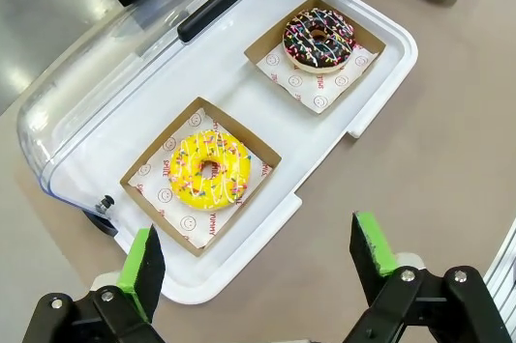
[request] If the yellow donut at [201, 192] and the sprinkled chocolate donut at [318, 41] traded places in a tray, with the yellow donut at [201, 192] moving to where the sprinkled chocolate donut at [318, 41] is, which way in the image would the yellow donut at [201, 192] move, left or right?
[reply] Right
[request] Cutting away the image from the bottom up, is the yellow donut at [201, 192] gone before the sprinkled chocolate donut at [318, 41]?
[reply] Yes
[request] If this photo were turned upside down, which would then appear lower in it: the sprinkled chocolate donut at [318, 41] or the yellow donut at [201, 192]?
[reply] The sprinkled chocolate donut
